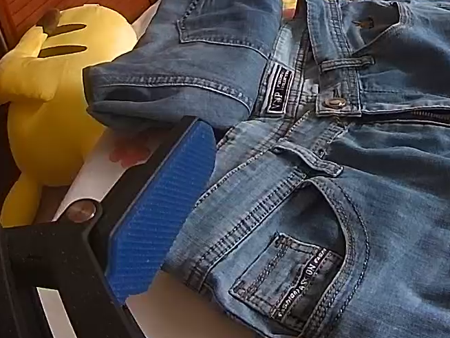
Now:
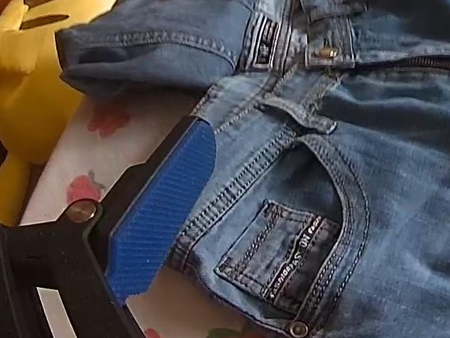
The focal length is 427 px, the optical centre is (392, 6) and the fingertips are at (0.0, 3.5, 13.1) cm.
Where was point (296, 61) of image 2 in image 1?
[308, 109]
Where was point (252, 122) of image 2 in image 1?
[266, 163]
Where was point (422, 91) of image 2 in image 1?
[422, 141]
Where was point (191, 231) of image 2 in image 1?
[210, 256]
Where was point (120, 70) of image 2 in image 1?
[144, 109]
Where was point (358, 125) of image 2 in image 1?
[362, 170]
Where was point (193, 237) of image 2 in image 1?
[212, 262]
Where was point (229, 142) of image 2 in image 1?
[246, 180]
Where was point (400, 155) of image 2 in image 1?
[398, 198]
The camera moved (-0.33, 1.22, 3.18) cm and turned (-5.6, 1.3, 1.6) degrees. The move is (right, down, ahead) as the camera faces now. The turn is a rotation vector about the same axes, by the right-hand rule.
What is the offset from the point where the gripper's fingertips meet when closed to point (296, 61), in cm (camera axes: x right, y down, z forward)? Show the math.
Match in image 1: (308, 109)
Lens distortion: small
With the camera's turn undone = (308, 109) rotated by (5.6, -1.3, -1.6) degrees = (302, 68)
Disparity in y = 68 - 61 = 7 px, too small to triangulate
Depth ≈ 34.0 cm
Right of the camera ≈ -7.8 cm
Down from the camera ≈ 4.5 cm
Offset = (right, down, depth) - fingertips = (-7.8, 4.5, 34.0) - (0.0, 3.5, 13.1) = (-7.8, 1.0, 20.9) cm
Is that point where the fingertips would close? no
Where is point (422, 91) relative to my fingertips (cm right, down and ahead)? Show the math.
Match in image 1: (422, 141)
Lens distortion: small
With the camera's turn undone = (422, 141) rotated by (5.6, -1.3, -1.6) degrees = (415, 95)
Disparity in x = 415 - 422 = -7 px, too small to triangulate
Depth ≈ 29.8 cm
Right of the camera ≈ 2.2 cm
Down from the camera ≈ 6.1 cm
Offset = (right, down, depth) - fingertips = (2.2, 6.1, 29.8) - (0.0, 3.5, 13.1) = (2.2, 2.6, 16.7) cm
Is that point where the fingertips would close? no
